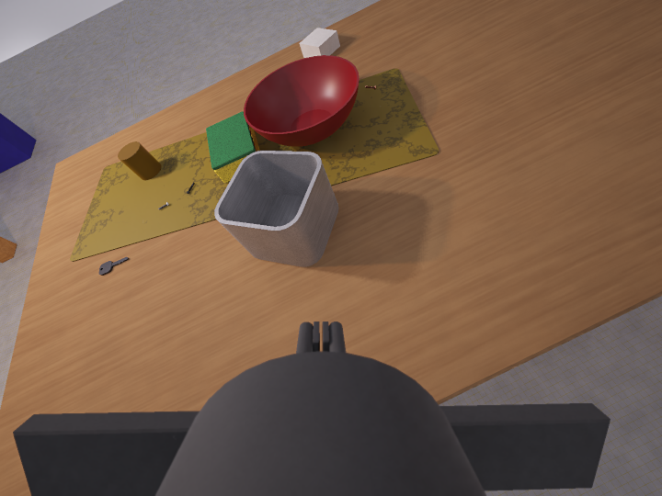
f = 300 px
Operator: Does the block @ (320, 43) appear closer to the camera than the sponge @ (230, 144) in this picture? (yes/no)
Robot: No
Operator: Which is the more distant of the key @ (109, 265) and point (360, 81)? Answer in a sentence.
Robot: Looking at the key @ (109, 265) and point (360, 81), the one further back is point (360, 81).
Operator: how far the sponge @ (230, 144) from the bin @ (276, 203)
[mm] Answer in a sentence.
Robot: A string stretched from the sponge @ (230, 144) to the bin @ (276, 203) would measure 128 millimetres.
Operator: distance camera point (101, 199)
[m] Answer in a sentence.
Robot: The depth of point (101, 199) is 0.533 metres.
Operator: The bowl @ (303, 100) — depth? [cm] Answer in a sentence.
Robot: In camera coordinates, the bowl @ (303, 100) has a depth of 50.4 centimetres.
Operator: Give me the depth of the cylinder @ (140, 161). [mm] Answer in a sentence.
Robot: Looking through the camera, the cylinder @ (140, 161) is about 498 millimetres away.
